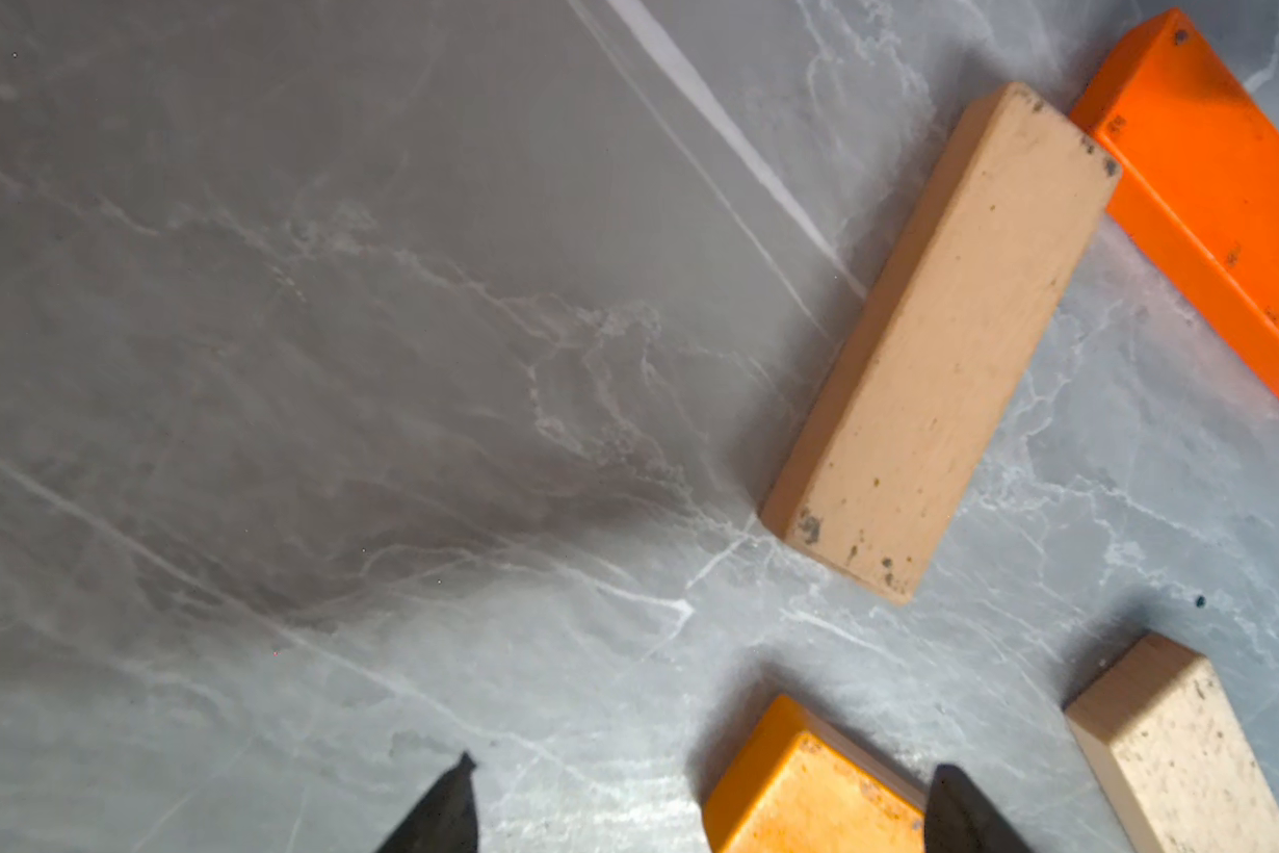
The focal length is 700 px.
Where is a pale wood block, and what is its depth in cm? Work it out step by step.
Pixel: (1023, 180)
Edge pixels: (831, 565), (1056, 111)
Apparent size = √((1056 − 831)² + (565 − 111)²) = 507 px
True size ≈ 8.9 cm
Depth = focal length × true size ÷ apparent size = 700 × 8.9 ÷ 507 = 12.3 cm
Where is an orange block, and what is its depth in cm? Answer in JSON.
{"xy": [1218, 202], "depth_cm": 13.8}
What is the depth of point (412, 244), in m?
0.12
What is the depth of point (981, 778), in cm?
15.3
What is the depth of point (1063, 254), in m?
0.13
